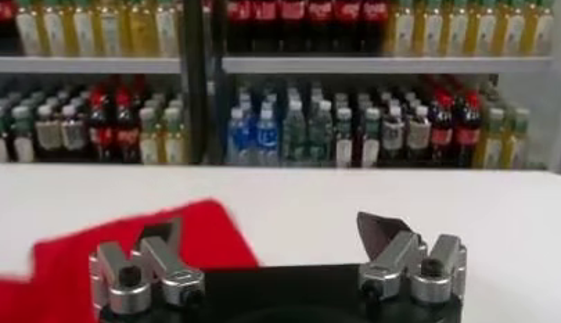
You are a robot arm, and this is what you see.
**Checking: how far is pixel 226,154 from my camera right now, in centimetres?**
133.3 centimetres

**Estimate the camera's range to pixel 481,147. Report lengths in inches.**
51.7 inches

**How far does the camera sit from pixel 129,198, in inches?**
16.4 inches

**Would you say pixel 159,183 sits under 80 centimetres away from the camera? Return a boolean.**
true

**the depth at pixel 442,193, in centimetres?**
43.5 centimetres

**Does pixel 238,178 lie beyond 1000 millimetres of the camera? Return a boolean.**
false

